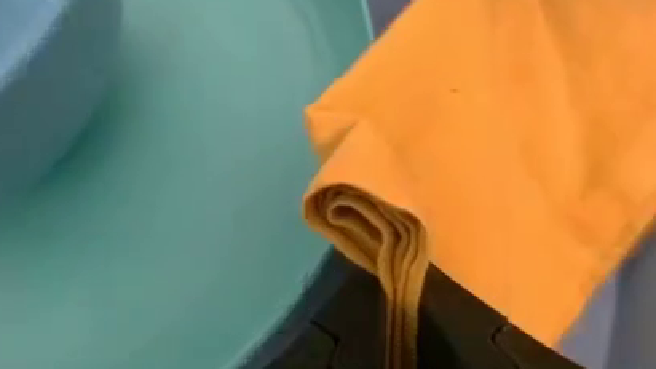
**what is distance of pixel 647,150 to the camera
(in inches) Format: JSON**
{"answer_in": 7.0}

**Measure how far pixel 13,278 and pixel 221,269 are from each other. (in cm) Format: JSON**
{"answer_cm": 6.9}

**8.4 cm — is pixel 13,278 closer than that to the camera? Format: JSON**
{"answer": false}

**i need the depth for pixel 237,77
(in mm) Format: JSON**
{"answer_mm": 199}

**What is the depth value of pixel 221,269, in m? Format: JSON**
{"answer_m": 0.168}

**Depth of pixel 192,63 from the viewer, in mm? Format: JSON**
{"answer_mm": 202}

